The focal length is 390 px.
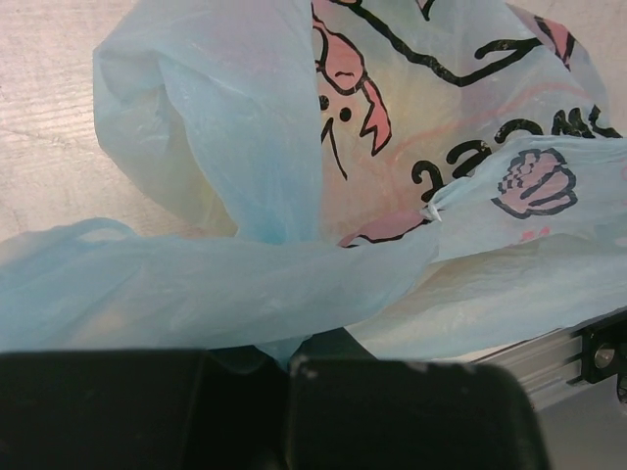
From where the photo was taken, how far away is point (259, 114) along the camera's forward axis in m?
0.161

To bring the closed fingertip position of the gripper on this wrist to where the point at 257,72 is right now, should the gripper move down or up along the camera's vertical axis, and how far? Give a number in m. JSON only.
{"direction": "up", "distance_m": 0.090}

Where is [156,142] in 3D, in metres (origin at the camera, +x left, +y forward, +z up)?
(0.093, 0.229, 0.058)

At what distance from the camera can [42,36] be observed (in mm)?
212

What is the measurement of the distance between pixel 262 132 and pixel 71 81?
5.61 inches

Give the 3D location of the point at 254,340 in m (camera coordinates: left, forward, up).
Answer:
(0.013, 0.084, -0.022)

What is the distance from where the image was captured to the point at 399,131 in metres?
0.251

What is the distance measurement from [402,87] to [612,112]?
257 millimetres

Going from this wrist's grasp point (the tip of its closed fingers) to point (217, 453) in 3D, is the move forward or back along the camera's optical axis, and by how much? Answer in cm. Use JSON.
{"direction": "back", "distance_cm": 10.5}

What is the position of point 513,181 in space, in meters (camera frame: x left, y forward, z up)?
(-0.090, 0.169, 0.026)

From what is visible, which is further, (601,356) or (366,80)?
(601,356)

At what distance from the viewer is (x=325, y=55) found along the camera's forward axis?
0.757 ft

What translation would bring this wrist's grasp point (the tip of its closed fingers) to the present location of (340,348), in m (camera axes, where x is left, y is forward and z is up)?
(-0.011, -0.070, -0.005)

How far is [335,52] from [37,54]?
0.555ft

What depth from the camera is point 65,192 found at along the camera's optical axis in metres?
0.231

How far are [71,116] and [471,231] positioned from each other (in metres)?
0.229

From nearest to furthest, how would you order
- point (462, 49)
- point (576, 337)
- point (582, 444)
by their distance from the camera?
1. point (462, 49)
2. point (576, 337)
3. point (582, 444)

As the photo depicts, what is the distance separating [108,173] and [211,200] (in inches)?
2.51

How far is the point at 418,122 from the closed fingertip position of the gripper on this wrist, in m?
0.155

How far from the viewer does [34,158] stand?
8.76 inches

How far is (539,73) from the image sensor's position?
225 mm

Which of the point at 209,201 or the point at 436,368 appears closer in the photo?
the point at 436,368

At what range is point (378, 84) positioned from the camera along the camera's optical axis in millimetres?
242

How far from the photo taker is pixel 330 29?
23.1 cm

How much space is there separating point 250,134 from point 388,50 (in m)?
0.133

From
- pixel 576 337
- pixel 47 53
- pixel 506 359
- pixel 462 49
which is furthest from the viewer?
pixel 576 337
